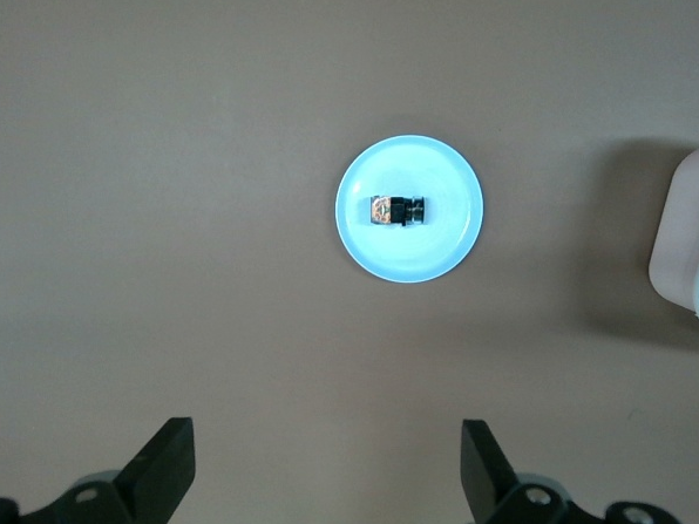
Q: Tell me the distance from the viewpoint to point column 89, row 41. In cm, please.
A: That's 60.5 centimeters.
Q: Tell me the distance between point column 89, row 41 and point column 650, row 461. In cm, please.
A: Just about 94.4 centimeters.
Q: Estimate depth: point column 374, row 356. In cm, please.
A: Close to 62.3 centimeters.
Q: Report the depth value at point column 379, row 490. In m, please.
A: Somewhere near 0.645 meters.
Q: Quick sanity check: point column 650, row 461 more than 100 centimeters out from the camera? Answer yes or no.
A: no
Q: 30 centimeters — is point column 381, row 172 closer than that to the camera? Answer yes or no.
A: no
